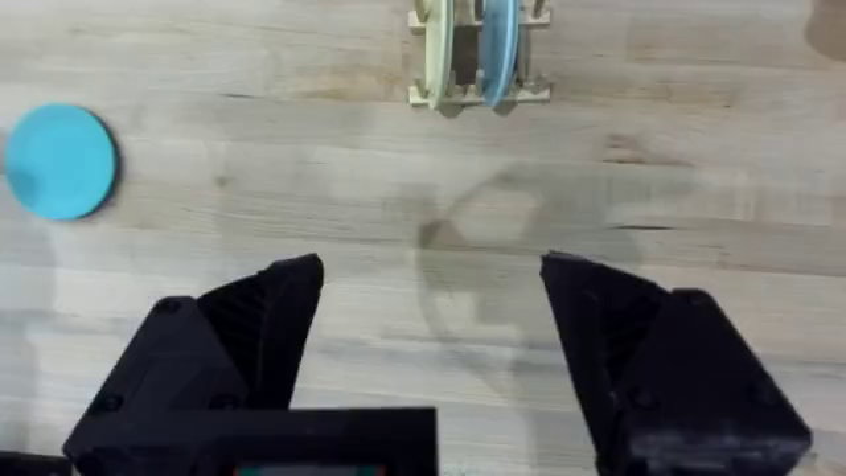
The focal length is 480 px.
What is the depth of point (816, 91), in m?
0.43
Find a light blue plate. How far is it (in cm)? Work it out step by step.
Location: (60, 147)
Endpoints: (60, 105), (60, 218)
Span in the image = 218 - 105 = 113 px
Real span ~ 11.3 cm
Distance from the camera = focal length * real span / span in the image = 480 * 11.3 / 113 = 48.0 cm
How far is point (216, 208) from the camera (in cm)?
47.7
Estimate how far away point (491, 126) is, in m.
0.45
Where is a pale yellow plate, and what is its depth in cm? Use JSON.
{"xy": [442, 37], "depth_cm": 34.7}
